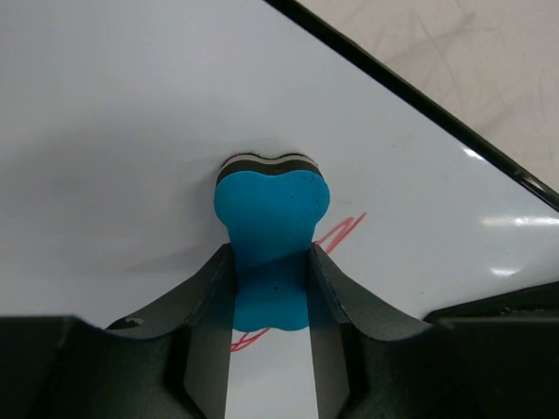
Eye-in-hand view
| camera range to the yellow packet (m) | yellow packet not found |
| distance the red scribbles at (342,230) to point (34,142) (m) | 0.123 |
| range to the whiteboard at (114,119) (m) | 0.132 |
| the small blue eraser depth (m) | 0.129 |
